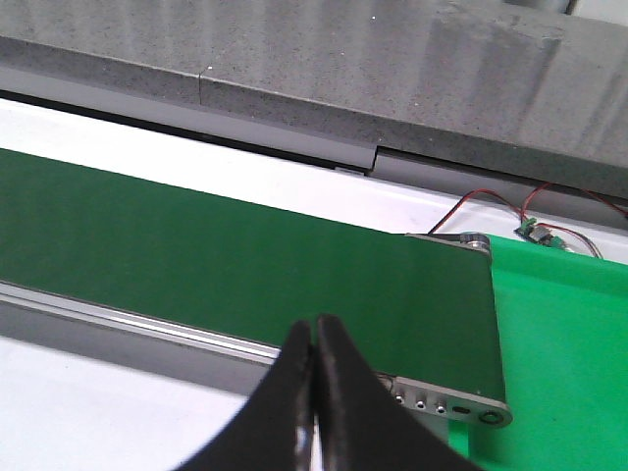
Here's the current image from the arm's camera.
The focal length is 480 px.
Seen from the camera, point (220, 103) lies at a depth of 597 mm.
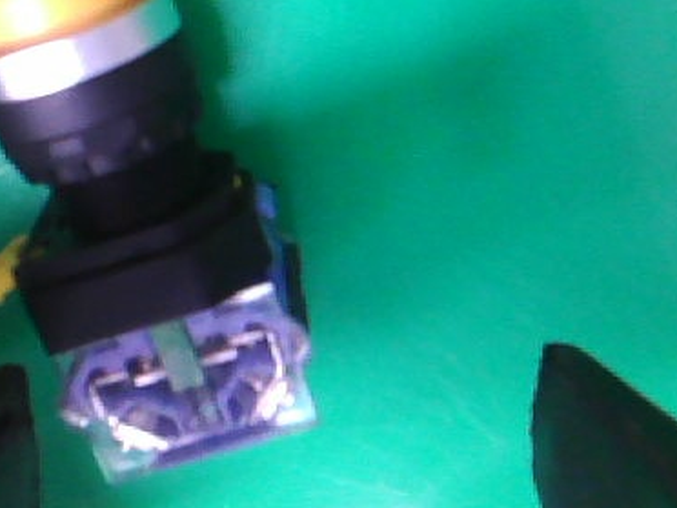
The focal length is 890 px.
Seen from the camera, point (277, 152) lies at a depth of 145 mm.
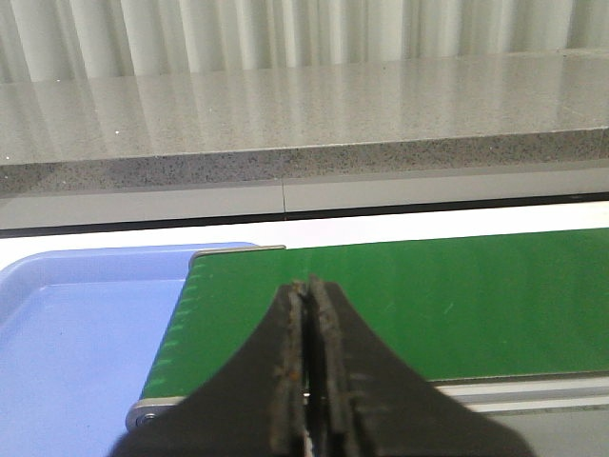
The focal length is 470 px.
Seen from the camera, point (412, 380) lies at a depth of 71 mm.
